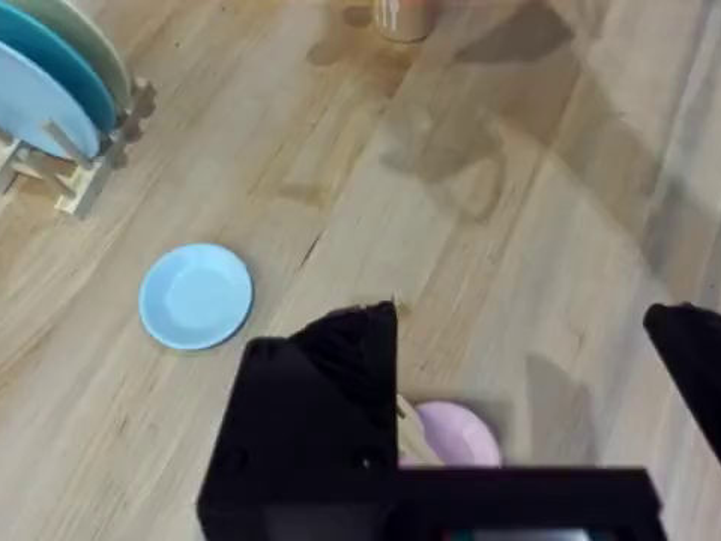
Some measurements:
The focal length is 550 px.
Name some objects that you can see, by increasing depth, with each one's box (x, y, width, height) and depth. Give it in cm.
- beige plate: [8, 0, 123, 111], 36.3 cm
- pink plate: [415, 401, 87, 66], 36.8 cm
- light blue plate: [140, 243, 112, 107], 39.9 cm

